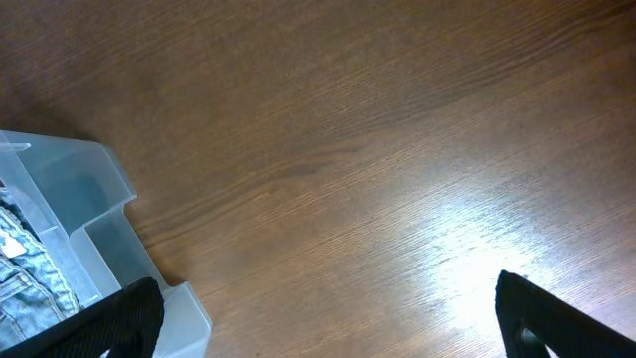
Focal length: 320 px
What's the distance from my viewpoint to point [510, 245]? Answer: Close to 35.1 cm.
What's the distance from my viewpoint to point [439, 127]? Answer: 33.0 cm or so.
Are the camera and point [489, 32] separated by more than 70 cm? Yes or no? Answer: no
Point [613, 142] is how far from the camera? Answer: About 34.0 cm.
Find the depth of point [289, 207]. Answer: 33.6 cm or so.
